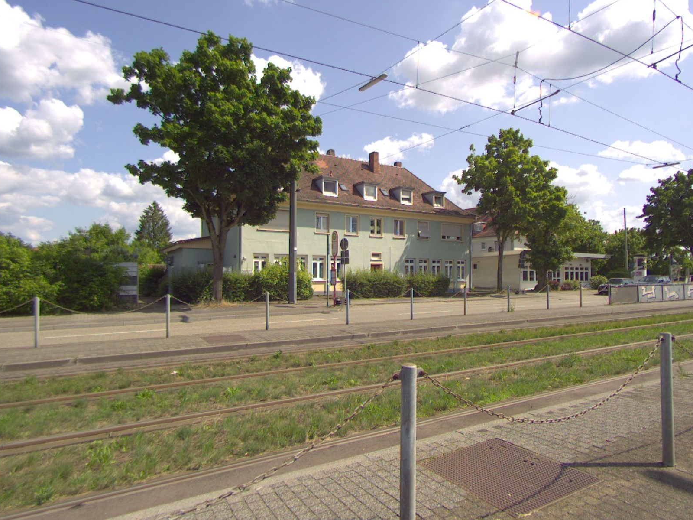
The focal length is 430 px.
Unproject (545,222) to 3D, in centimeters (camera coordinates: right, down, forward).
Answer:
(1735, -310, 3733)

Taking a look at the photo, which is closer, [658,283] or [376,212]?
[658,283]

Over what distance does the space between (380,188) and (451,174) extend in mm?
5650

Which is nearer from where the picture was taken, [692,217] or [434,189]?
[434,189]

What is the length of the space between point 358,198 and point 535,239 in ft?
58.8

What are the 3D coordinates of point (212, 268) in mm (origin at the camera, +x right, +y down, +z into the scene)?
(-6201, 390, 19603)

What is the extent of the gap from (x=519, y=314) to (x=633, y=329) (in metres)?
3.17

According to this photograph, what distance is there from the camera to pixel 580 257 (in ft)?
162

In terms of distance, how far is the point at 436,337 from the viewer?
10.2 meters

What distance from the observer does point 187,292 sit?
21.6 meters

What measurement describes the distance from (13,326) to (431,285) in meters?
23.7

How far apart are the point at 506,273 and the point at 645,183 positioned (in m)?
21.2

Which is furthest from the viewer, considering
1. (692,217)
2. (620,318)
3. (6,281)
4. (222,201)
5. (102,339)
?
(692,217)

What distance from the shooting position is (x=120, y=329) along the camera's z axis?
41.2 feet

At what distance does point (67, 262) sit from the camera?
17208 mm

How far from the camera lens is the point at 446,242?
1412 inches

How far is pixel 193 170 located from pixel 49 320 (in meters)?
7.81

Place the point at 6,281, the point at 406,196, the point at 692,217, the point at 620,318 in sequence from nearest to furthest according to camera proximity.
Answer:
the point at 620,318 < the point at 6,281 < the point at 406,196 < the point at 692,217

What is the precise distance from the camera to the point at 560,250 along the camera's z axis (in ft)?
122

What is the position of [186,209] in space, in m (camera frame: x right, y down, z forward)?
(-7.27, -2.19, 19.41)

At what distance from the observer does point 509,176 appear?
3327 cm

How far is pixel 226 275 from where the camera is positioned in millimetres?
22652
